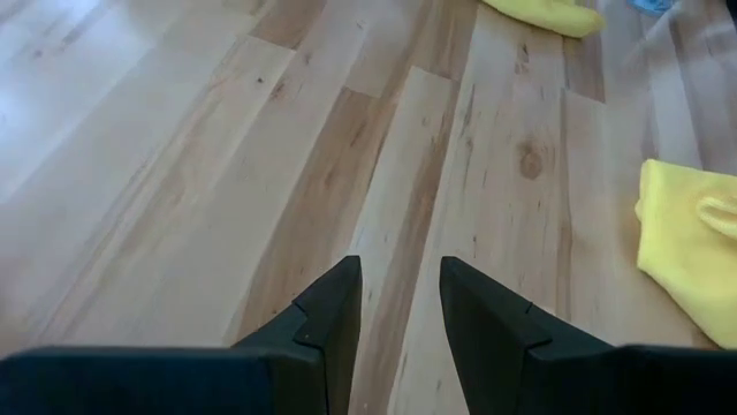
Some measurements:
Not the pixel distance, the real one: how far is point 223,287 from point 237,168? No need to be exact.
75 mm
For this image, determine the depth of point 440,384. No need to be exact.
196 mm
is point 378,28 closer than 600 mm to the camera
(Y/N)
Y
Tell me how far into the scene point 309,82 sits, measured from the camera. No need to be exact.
276 mm
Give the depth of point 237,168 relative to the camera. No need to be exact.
232 mm
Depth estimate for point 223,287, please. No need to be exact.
198 mm
